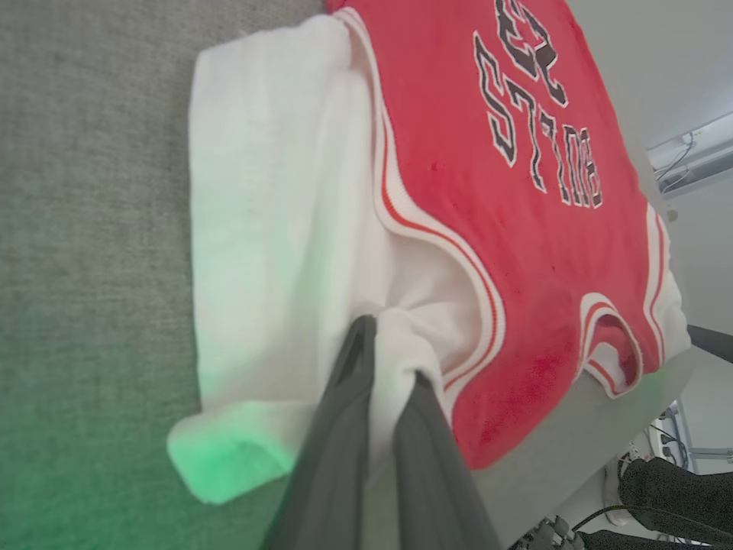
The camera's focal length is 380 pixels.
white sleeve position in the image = (278, 228)
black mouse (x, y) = No black mouse in view.
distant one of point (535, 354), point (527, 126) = point (527, 126)
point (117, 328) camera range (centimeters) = 8.7
